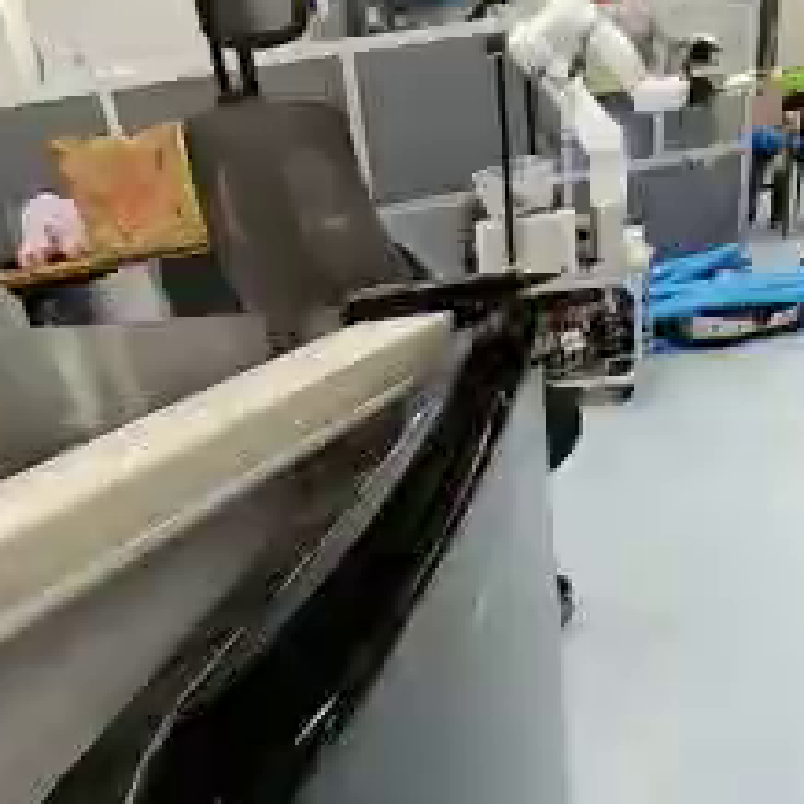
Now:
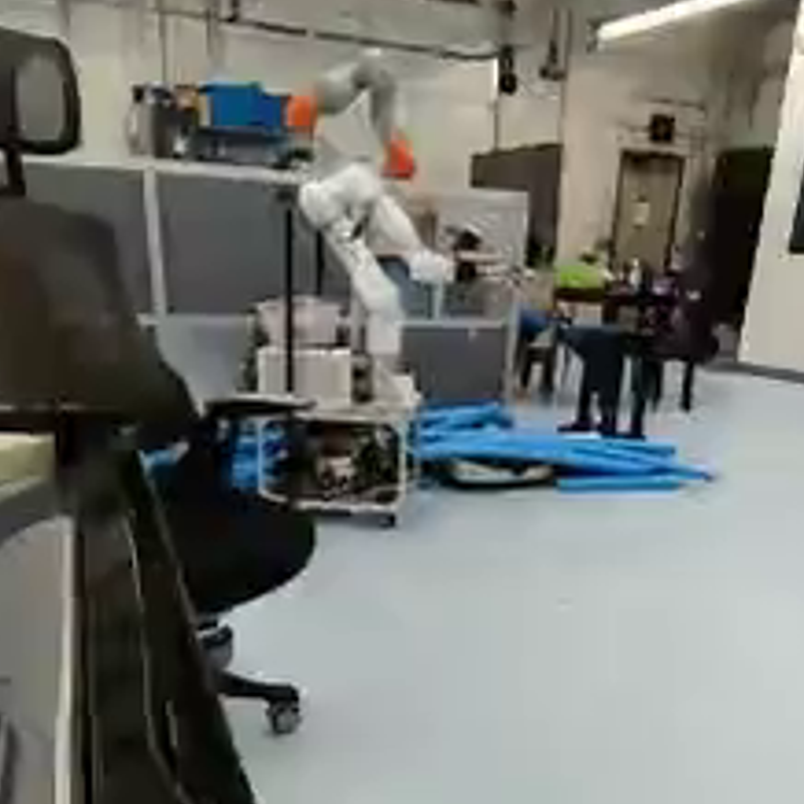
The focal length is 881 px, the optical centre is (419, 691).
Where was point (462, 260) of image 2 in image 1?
[696, 77]
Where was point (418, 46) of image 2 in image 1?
out of view
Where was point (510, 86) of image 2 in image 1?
out of view
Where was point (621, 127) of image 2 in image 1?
out of view
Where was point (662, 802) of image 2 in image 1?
out of view
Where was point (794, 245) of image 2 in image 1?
out of view
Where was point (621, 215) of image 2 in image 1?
out of view
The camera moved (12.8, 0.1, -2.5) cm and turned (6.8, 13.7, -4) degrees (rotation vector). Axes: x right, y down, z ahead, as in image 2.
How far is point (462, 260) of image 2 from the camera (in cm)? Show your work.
Match in image 1: (696, 77)
Lens distortion: small
Corrected for the turn = (696, 77) rotated by (-6.8, -13.7, 4) degrees = (499, 256)
Disparity in x = 499 - 462 = 37 px
Pixels from centre = 499 - 419 = 80 px
Depth = (focal length * move right - pixels from centre * move ahead) / disparity = (881 * 12.8 - 80 * (-2.5)) / 37 = (11276.8 - (-200)) / 37 = 11476.8 / 37 = 310.2 cm
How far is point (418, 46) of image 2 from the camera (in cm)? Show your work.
Match in image 1: out of view, so can't triangulate
Estimated depth: about 792.7 cm
